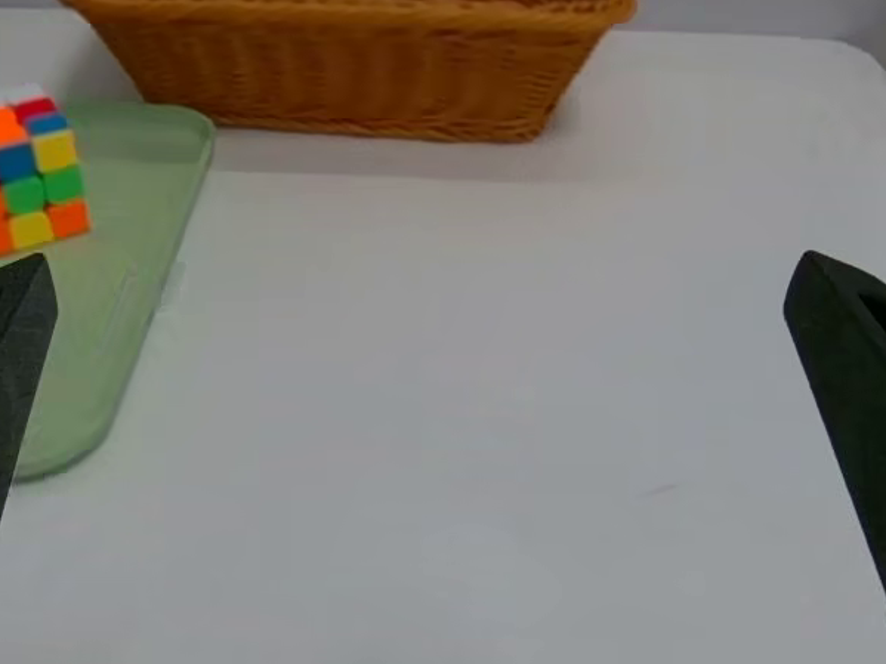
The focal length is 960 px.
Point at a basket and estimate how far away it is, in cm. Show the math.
Location: (349, 11)
Opposite edges: (60, 0), (621, 21)
Apparent span = √((621 - 60)² + (21 - 0)²) = 561 px
Real span ≈ 26.7 cm
Distance = focal length × real span / apparent span = 960 × 26.7 / 561 = 45.7 cm
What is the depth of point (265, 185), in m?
0.487
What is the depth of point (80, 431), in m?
0.358
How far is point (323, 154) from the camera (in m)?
0.511
